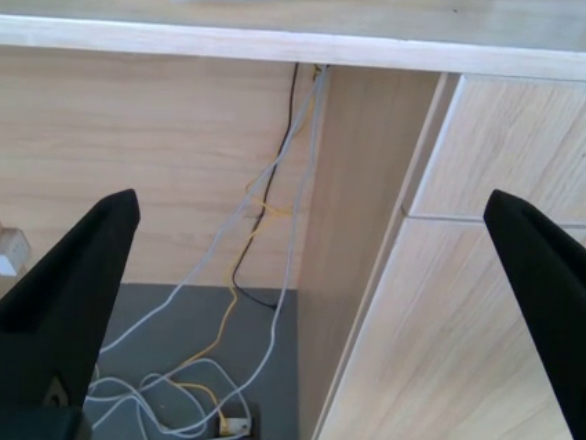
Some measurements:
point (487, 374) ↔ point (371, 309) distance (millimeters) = 231
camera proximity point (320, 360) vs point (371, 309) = point (371, 309)
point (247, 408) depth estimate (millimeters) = 1077
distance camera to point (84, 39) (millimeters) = 265
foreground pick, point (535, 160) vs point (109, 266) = point (109, 266)
